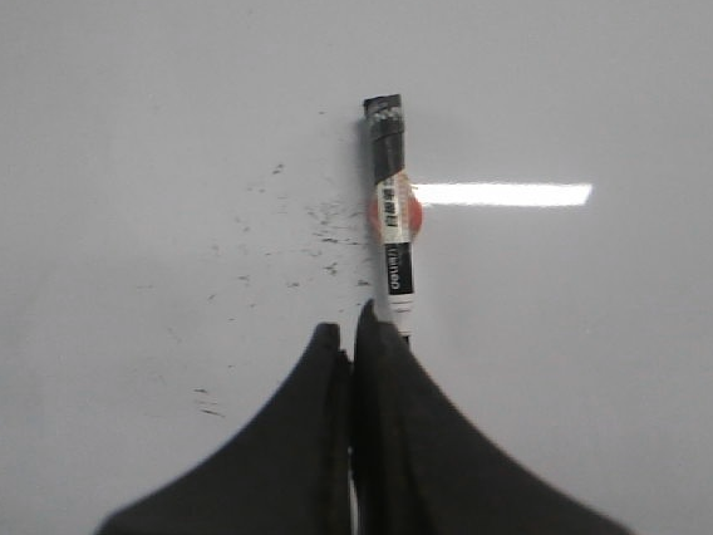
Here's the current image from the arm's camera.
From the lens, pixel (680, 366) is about 35.9 cm away.
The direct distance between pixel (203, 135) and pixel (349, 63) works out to 9.2 cm.
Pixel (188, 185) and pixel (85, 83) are 8.0 cm apart.
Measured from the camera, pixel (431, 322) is 35.7 cm away.
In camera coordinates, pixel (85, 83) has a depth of 34.6 cm.
